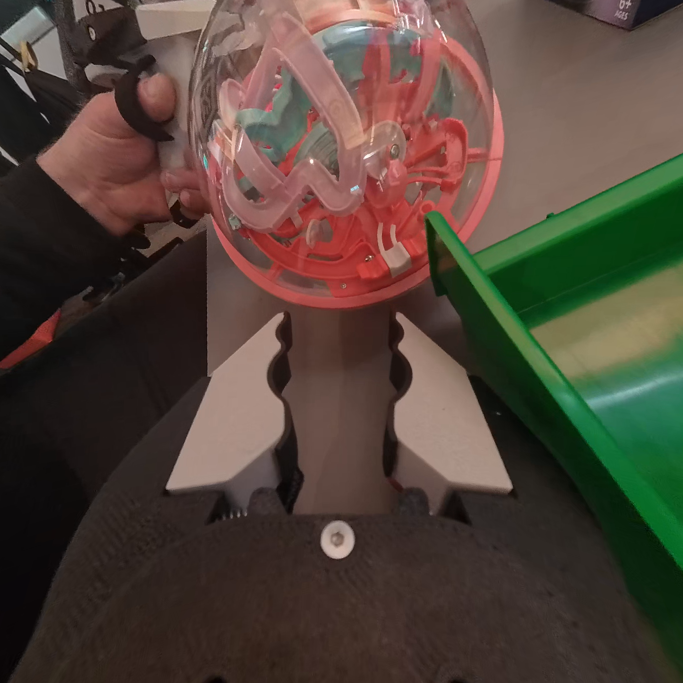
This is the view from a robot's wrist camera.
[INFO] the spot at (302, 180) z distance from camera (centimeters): 11.7
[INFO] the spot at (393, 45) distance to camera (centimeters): 10.7
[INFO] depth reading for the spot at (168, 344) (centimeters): 28.8
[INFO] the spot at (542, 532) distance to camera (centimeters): 5.4
